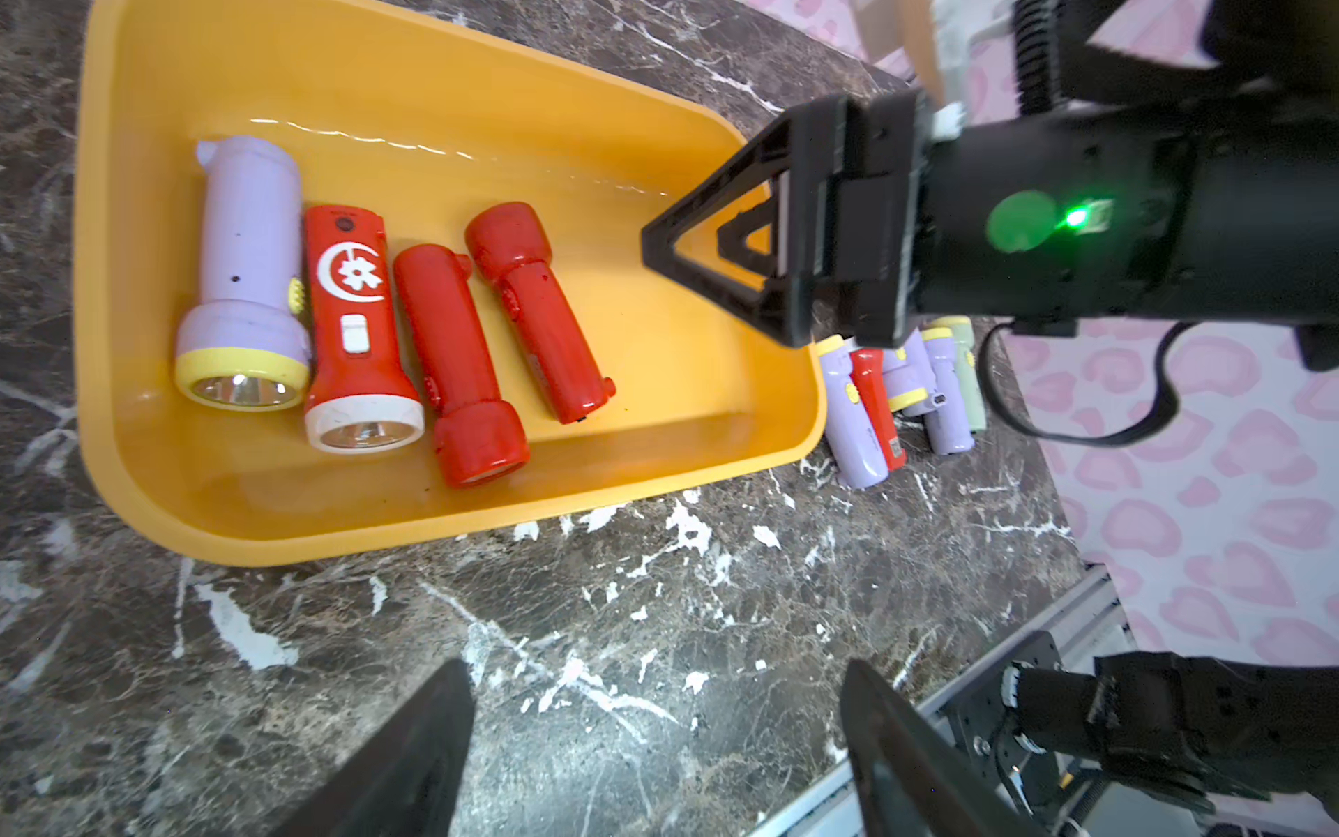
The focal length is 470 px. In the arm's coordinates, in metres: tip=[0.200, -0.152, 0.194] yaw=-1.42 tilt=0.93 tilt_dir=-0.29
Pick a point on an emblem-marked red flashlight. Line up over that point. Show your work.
Emblem-marked red flashlight: at (356, 325)
Spot straight below the gripper: (481, 629)
Gap right in the picture: about -0.079 m
Gap up in the picture: about 0.127 m
Picture right, in the arm's axes = (cos(yaw), sin(yaw)) = (cos(-1.42), sin(-1.42)) = (0.150, -0.989)
Picture up, in the arm's axes = (-sin(yaw), cos(yaw)) = (0.989, 0.150)
Move = gap right * picture right + gap up * picture up = -0.079 * (0.150, -0.989) + 0.127 * (0.989, 0.150) = (0.114, 0.097) m
Target = tip + move = (0.200, -0.152) + (0.114, 0.097) = (0.314, -0.055) m
Length of the move = sqrt(0.114^2 + 0.097^2) = 0.150 m
Lined up before the move (within 0.02 m)? 0.150 >= 0.02, so no
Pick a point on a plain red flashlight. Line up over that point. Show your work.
Plain red flashlight: at (457, 362)
Spot straight below the gripper: (481, 629)
Gap right in the picture: about -0.033 m
Gap up in the picture: about 0.120 m
Picture right, in the arm's axes = (cos(yaw), sin(yaw)) = (cos(-1.42), sin(-1.42)) = (0.150, -0.989)
Picture up, in the arm's axes = (-sin(yaw), cos(yaw)) = (0.989, 0.150)
Move = gap right * picture right + gap up * picture up = -0.033 * (0.150, -0.989) + 0.120 * (0.989, 0.150) = (0.114, 0.051) m
Target = tip + move = (0.200, -0.152) + (0.114, 0.051) = (0.314, -0.101) m
Length of the move = sqrt(0.114^2 + 0.051^2) = 0.125 m
Lined up before the move (within 0.02 m)? 0.125 >= 0.02, so no
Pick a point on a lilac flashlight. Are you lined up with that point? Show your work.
Lilac flashlight: at (244, 290)
Spot straight below the gripper: (481, 629)
Gap right in the picture: about -0.121 m
Gap up in the picture: about 0.131 m
Picture right, in the arm's axes = (cos(yaw), sin(yaw)) = (cos(-1.42), sin(-1.42)) = (0.150, -0.989)
Picture up, in the arm's axes = (-sin(yaw), cos(yaw)) = (0.989, 0.150)
Move = gap right * picture right + gap up * picture up = -0.121 * (0.150, -0.989) + 0.131 * (0.989, 0.150) = (0.111, 0.139) m
Target = tip + move = (0.200, -0.152) + (0.111, 0.139) = (0.311, -0.013) m
Length of the move = sqrt(0.111^2 + 0.139^2) = 0.178 m
Lined up (within 0.02 m)? 0.178 >= 0.02, so no
